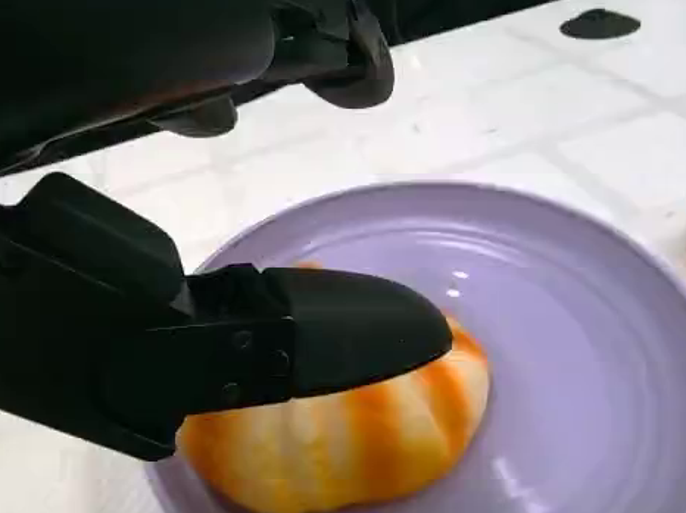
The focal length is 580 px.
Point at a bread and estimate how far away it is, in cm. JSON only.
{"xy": [349, 432], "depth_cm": 17.3}
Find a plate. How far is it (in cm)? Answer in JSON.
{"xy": [599, 354], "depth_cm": 21.3}
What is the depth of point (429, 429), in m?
0.178
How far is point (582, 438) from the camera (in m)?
0.190
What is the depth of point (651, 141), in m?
0.330
